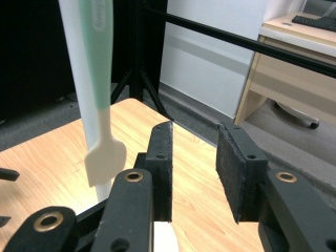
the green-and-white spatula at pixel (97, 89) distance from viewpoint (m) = 0.18
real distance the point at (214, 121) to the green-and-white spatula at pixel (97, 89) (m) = 1.58
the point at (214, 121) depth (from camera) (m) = 1.70
